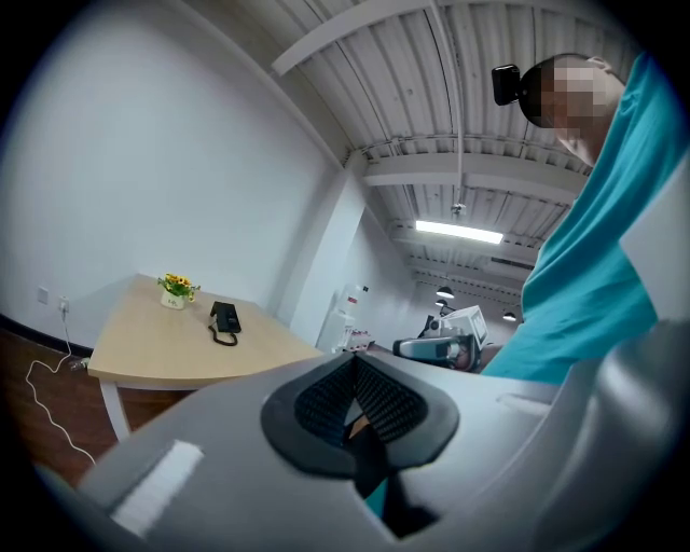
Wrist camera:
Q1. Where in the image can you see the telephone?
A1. column 223, row 318

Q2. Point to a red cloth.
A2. I'd need a view that shows the red cloth, and this one doesn't.

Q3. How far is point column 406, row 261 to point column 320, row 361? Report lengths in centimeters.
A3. about 486.7 centimeters

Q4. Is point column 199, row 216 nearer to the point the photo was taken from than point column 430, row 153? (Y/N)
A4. Y

